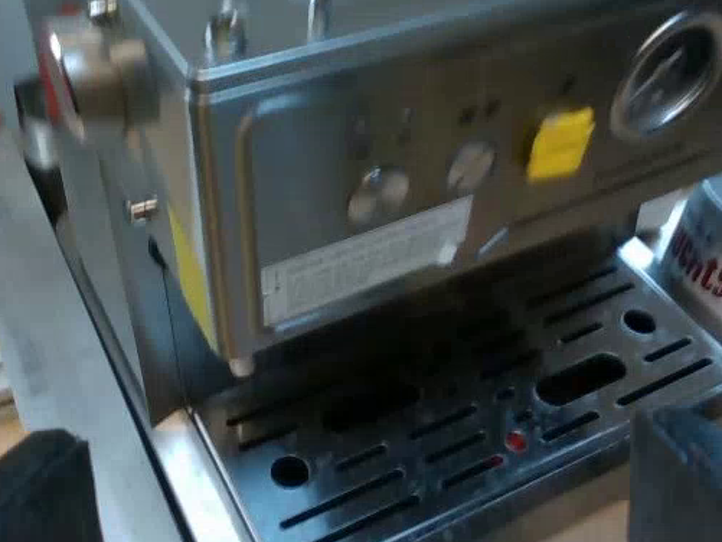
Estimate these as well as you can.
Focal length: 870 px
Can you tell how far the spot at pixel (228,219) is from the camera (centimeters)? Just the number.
21.7
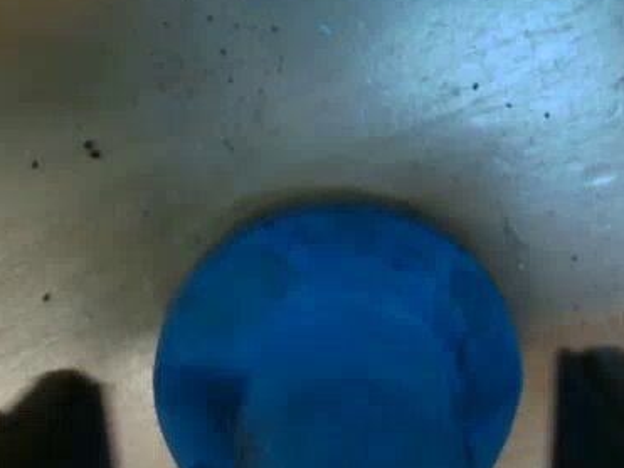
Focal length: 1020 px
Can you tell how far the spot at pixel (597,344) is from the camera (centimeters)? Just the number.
15.0
